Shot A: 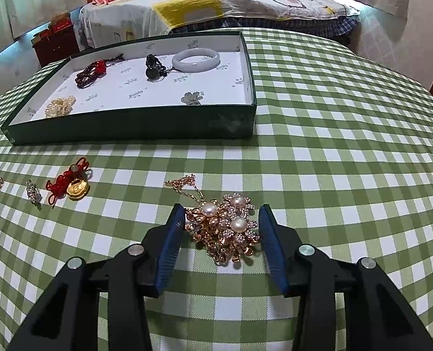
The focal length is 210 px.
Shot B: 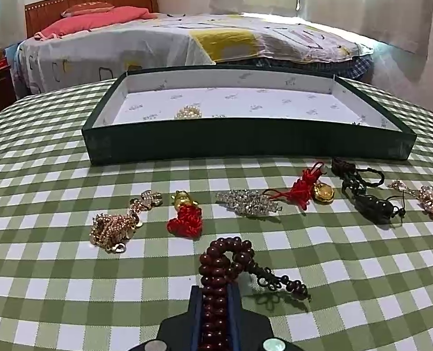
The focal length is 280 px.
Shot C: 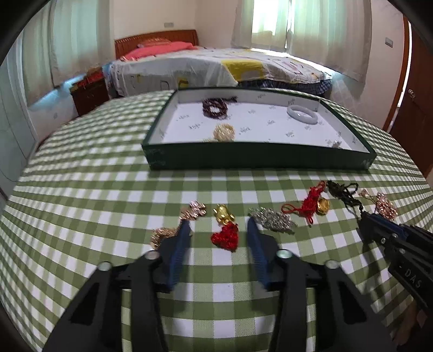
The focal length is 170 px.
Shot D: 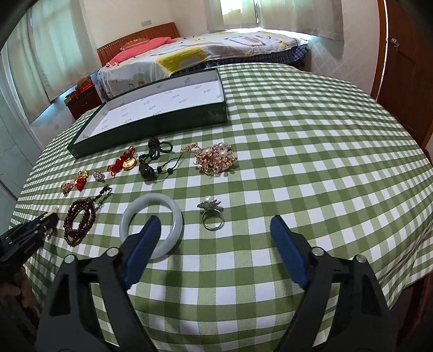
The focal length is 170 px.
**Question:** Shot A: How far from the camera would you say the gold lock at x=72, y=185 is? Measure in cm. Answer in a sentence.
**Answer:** The z-distance from the camera to the gold lock at x=72, y=185 is 14.6 cm.

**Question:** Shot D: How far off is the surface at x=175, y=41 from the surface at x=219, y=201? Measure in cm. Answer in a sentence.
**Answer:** Taking depth into account, the surface at x=219, y=201 and the surface at x=175, y=41 are 247.9 cm apart.

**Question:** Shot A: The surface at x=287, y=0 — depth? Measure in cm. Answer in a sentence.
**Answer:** The surface at x=287, y=0 is at a depth of 70.0 cm.

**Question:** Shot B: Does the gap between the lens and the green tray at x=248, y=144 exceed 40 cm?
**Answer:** No

